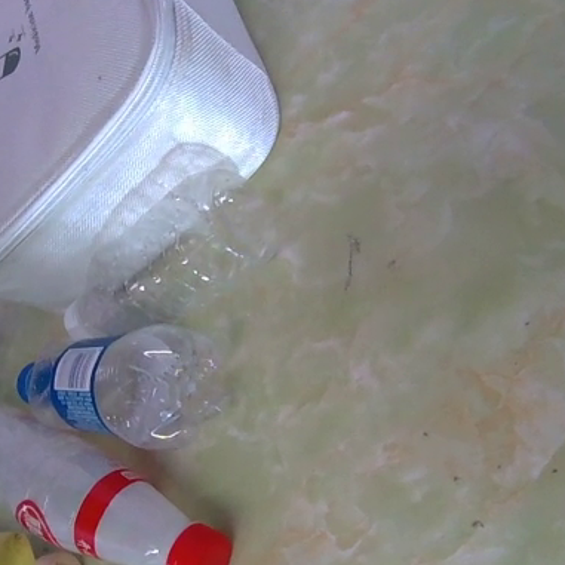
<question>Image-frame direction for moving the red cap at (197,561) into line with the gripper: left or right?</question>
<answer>right</answer>
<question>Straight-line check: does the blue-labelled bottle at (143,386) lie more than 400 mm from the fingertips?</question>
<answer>no</answer>
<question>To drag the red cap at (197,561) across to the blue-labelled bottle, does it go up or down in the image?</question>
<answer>up</answer>
